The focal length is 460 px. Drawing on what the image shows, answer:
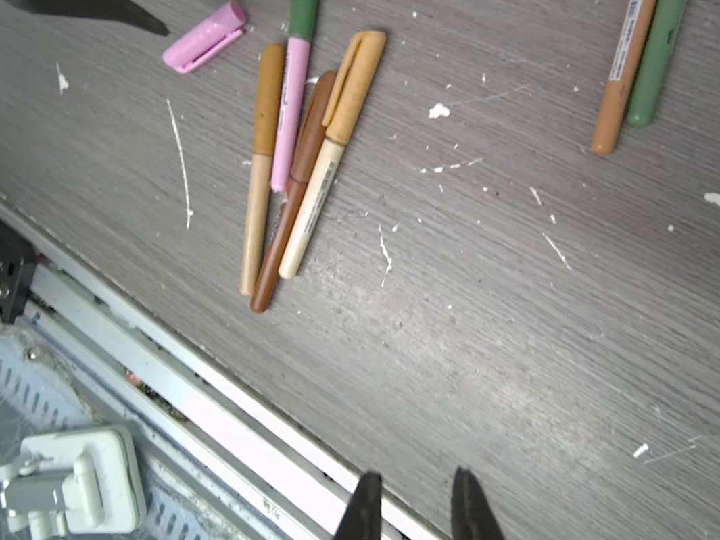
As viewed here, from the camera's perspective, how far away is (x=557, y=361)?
21.9cm

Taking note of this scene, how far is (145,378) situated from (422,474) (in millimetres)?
203

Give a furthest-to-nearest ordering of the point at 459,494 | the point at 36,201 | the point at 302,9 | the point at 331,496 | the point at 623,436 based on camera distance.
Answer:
the point at 36,201
the point at 331,496
the point at 302,9
the point at 623,436
the point at 459,494

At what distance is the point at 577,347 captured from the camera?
21.4 cm

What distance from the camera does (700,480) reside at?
0.197m

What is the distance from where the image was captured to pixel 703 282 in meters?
0.186

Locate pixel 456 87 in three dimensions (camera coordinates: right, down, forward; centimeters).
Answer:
(5.0, -8.9, 22.5)

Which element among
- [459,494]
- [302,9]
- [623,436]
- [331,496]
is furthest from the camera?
[331,496]

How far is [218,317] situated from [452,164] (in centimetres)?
17.8

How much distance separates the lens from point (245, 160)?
28.8cm

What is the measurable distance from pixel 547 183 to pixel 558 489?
0.477 feet

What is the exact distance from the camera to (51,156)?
1.189 feet

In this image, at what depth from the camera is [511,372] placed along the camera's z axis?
0.756 ft

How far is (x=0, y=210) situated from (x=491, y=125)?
382 millimetres

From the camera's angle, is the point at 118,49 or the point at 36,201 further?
the point at 36,201

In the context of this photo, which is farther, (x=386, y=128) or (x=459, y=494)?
(x=386, y=128)

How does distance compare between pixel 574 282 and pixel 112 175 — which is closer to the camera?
pixel 574 282

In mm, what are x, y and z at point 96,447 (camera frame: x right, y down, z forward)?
(-172, 109, 341)

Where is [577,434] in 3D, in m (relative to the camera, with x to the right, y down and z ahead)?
(0.109, 0.077, 0.220)

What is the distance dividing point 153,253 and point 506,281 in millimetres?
237

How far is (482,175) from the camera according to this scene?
22.4 cm

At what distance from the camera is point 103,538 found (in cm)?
37.5

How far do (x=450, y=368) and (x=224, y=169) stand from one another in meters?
0.179
